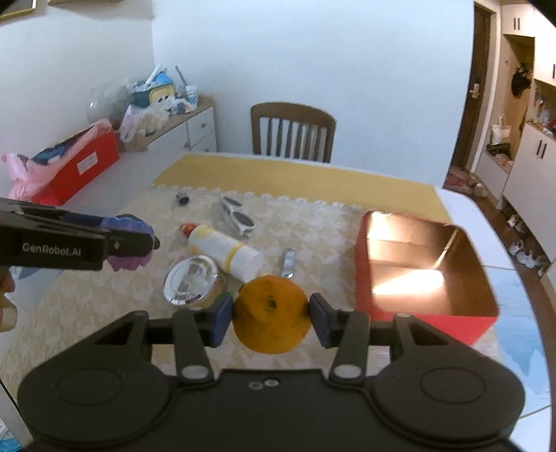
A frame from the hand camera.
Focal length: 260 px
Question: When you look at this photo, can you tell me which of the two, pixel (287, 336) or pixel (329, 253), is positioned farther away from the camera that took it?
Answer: pixel (329, 253)

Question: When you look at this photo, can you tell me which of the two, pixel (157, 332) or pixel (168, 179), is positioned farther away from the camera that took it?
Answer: pixel (168, 179)

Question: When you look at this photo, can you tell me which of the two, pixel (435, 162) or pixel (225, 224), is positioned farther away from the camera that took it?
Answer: pixel (435, 162)

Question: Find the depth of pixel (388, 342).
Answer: 0.084 meters

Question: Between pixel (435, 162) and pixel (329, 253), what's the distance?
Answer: 1.160 meters

